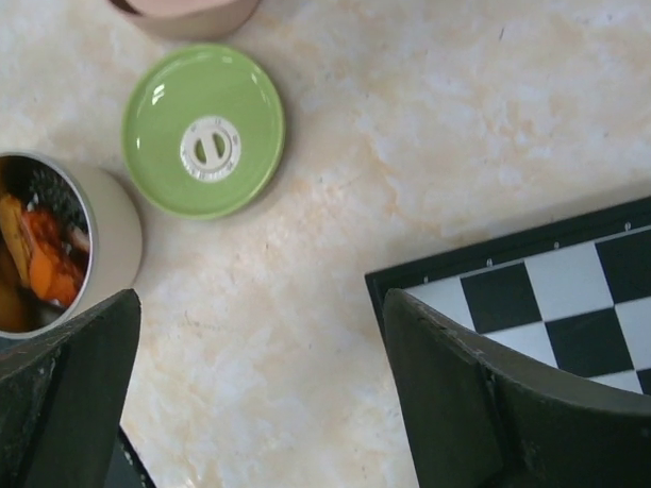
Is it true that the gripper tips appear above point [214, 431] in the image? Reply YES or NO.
YES.
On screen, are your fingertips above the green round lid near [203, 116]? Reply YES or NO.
NO.
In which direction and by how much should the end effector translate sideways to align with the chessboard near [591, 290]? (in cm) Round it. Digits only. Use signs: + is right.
17
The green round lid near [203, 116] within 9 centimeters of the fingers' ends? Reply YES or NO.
NO.
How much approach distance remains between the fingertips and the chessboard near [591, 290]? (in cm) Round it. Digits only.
5
